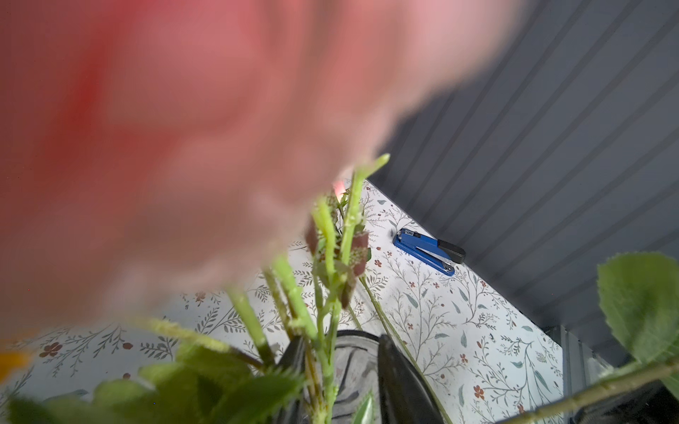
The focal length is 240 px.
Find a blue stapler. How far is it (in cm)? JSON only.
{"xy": [437, 252], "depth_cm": 52.6}
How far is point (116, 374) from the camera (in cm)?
25.3
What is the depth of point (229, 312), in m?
0.332
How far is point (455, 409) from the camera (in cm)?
34.7
